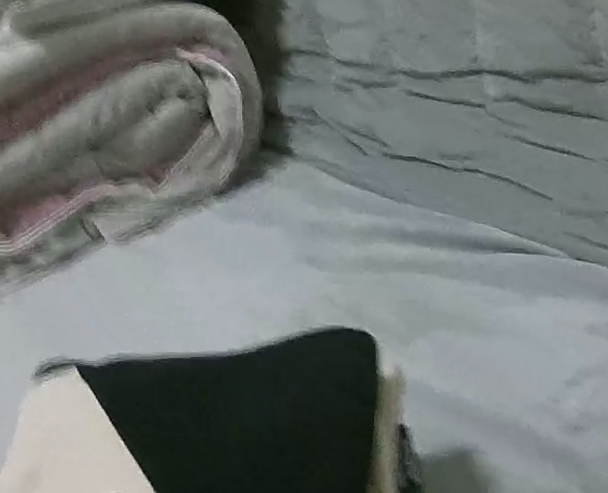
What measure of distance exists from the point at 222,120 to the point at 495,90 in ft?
1.167

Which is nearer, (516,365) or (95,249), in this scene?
(516,365)

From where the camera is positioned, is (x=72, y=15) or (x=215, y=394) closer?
(x=215, y=394)

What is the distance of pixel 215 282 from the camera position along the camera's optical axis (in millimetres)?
608

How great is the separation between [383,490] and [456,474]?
116 mm

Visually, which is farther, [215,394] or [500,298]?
[500,298]

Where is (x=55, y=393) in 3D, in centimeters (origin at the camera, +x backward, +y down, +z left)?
(-29.9, 6.6, 11.6)

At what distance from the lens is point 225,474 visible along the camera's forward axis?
21.7 cm

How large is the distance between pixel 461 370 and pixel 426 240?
0.566 ft

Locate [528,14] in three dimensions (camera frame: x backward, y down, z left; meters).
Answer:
(-0.514, -0.192, -0.178)

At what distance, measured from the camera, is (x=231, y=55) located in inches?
32.47

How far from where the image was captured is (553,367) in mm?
353

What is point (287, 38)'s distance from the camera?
0.878 m

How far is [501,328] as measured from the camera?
401mm

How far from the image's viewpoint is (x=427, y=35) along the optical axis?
0.638 m

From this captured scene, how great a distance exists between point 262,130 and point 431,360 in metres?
0.565

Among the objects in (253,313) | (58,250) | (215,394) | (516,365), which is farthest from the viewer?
(58,250)

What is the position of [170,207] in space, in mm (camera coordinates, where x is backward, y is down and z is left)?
(-806, -48, 158)

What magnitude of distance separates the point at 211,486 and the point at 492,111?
0.455 meters

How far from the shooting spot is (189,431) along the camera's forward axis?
0.243 m

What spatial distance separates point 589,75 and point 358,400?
1.157 ft

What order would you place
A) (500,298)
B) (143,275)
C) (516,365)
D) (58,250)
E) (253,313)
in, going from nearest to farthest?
1. (516,365)
2. (500,298)
3. (253,313)
4. (143,275)
5. (58,250)

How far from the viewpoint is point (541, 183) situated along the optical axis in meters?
0.509
